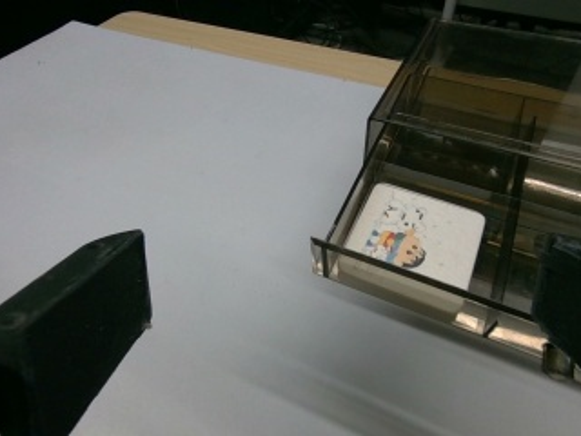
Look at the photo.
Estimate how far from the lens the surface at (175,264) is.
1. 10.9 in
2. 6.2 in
1
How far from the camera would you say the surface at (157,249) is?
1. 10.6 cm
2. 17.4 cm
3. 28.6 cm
3
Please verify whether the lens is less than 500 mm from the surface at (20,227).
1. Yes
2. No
1
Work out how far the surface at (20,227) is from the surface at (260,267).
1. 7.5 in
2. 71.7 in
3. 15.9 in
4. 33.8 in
1
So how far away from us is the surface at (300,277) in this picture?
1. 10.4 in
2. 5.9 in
1
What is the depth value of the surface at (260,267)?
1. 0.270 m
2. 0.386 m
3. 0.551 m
1
